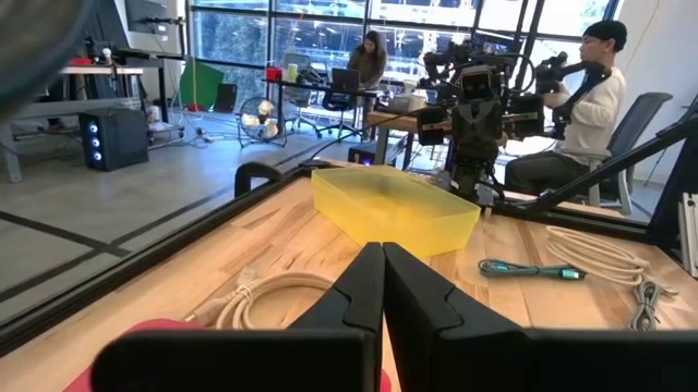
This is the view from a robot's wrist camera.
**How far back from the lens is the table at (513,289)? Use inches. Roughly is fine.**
Roughly 19in from the viewpoint.

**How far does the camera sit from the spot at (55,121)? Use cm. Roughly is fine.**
Maybe 352cm.

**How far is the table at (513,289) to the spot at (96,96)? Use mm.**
approx 4209mm

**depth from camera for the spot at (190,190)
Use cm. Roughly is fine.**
The camera is 302cm from the spot at (190,190).

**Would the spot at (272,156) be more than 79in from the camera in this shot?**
Yes.

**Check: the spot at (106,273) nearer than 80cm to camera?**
Yes.

